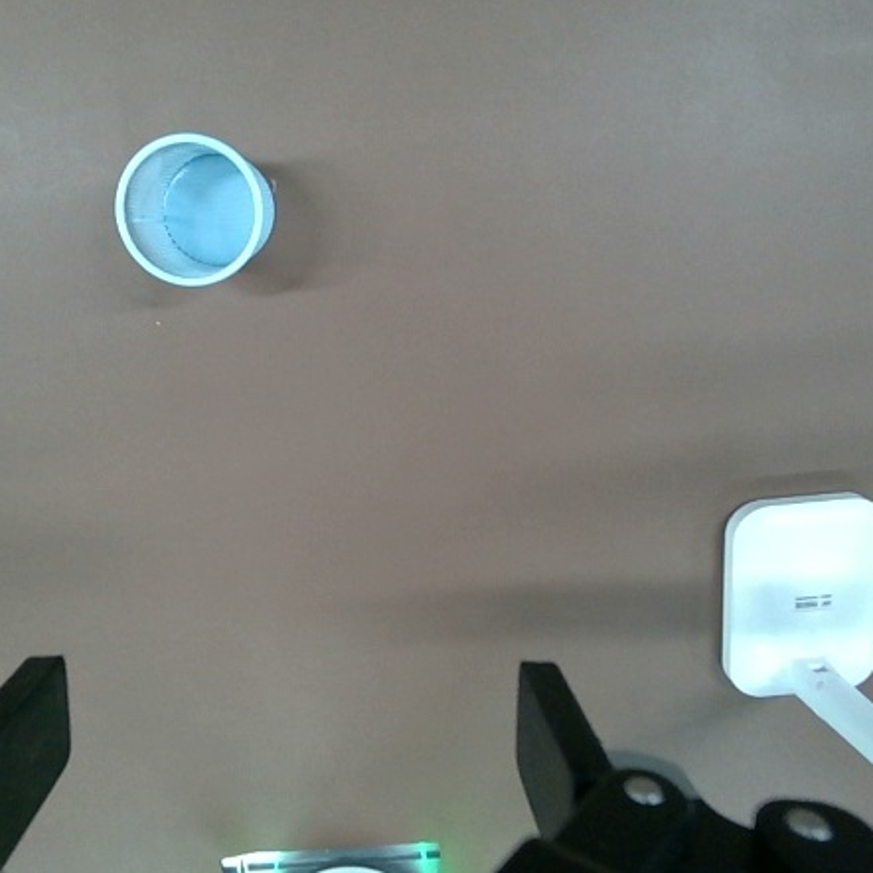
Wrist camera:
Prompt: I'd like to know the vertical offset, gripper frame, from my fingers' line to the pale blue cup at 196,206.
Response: Up by 15.5 cm

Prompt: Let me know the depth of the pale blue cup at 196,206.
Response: 55.0 cm

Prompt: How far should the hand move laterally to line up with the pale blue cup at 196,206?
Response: Left by 9.7 cm

